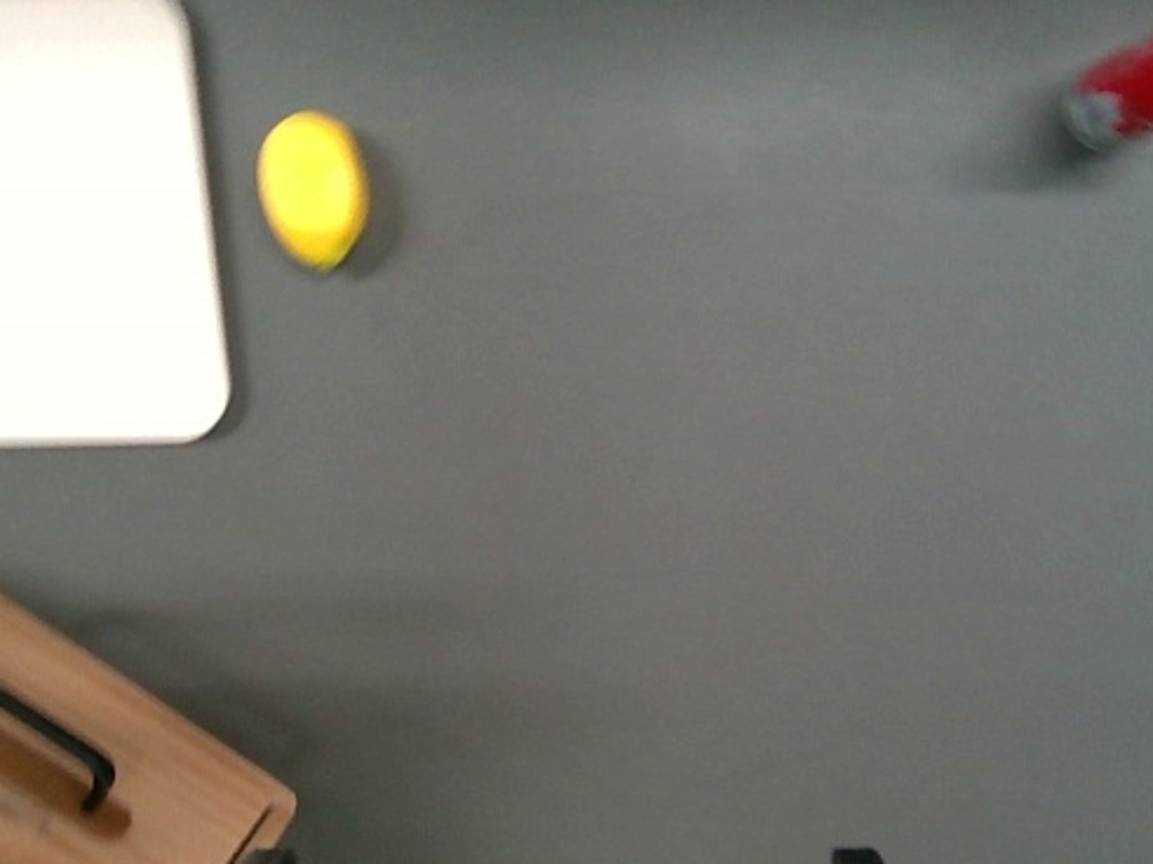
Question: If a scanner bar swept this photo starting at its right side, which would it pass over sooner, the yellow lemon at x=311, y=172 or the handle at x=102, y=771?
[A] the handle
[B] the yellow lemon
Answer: B

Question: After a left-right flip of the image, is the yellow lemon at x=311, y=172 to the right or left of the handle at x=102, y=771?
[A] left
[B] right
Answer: A

